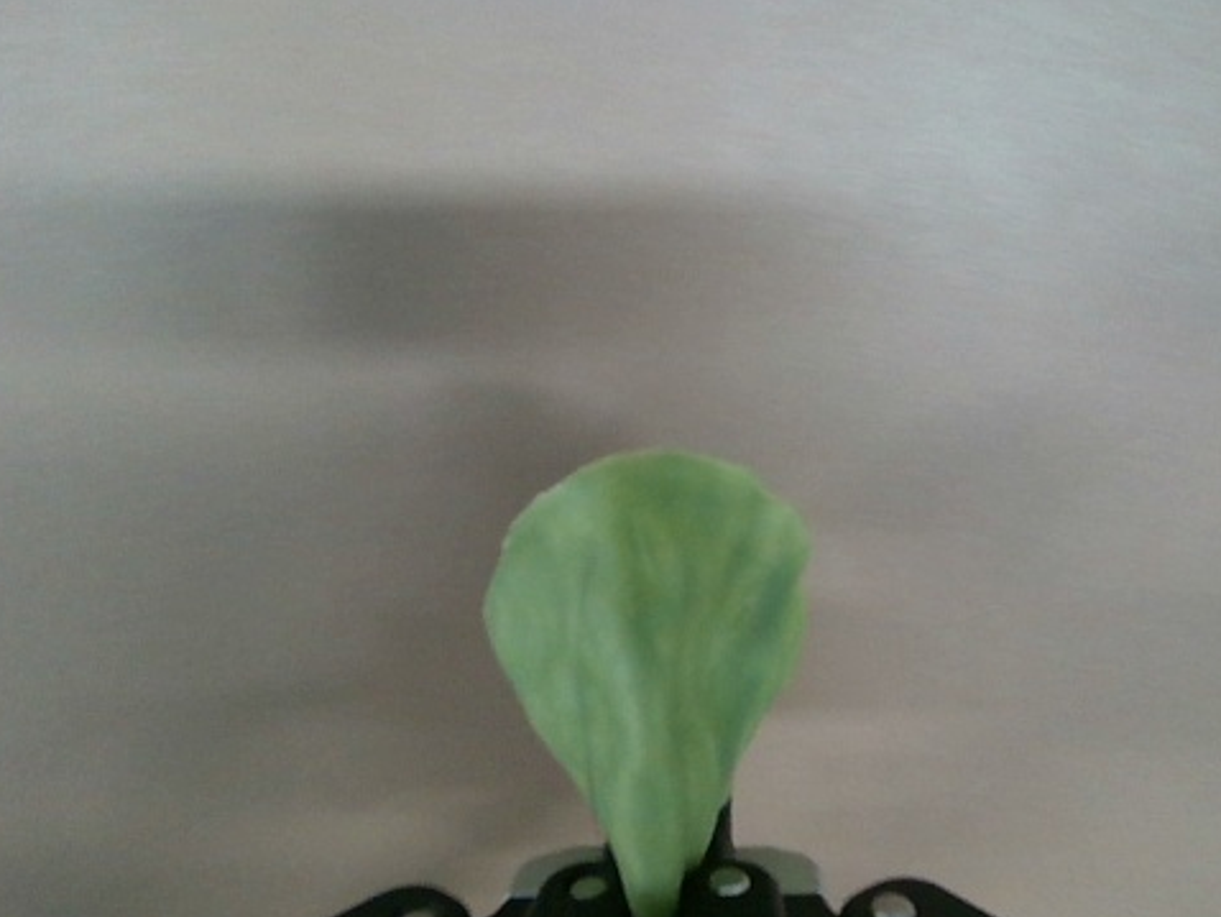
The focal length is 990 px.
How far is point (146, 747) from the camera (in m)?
0.23
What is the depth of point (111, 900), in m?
0.24
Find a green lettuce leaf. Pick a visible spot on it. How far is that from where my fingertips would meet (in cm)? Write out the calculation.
Where the fingertips would meet: pixel (681, 798), depth: about 16.4 cm
Green lettuce leaf: pixel (647, 593), depth: about 12.9 cm
Forward = object depth - fingertip depth = 12.9 - 16.4 = -3.5 cm
Right of the fingertips: about -0.2 cm
Down from the fingertips: about -3.9 cm
Distance = sqrt(forward^2 + right^2 + down^2) = sqrt((-3.5)^2 + (-0.2)^2 + (-3.9)^2) = 5.2 cm
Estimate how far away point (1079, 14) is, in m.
0.19
